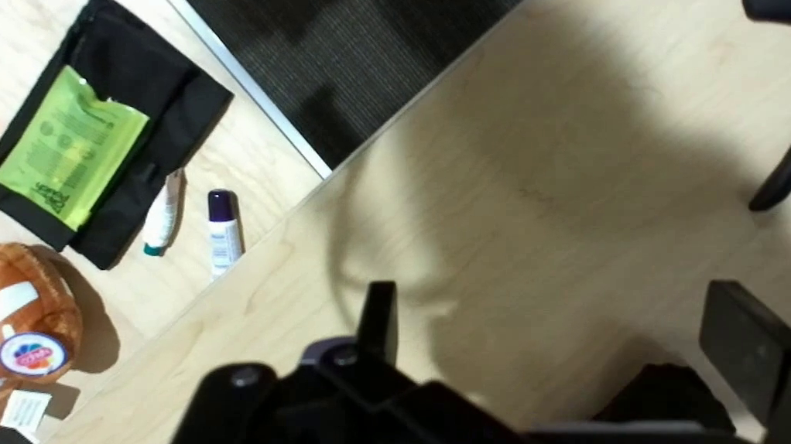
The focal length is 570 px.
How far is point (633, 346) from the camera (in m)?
0.37
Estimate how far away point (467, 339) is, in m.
0.37
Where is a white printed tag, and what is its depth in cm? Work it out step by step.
Pixel: (26, 402)
Opposite edges: (18, 429), (32, 392)
Apparent size = √((32 - 18)² + (429 - 392)²) = 40 px
Actual size ≈ 2.8 cm
Depth = focal length × actual size / apparent size = 570 × 2.8 / 40 = 39.9 cm
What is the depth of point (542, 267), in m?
0.36
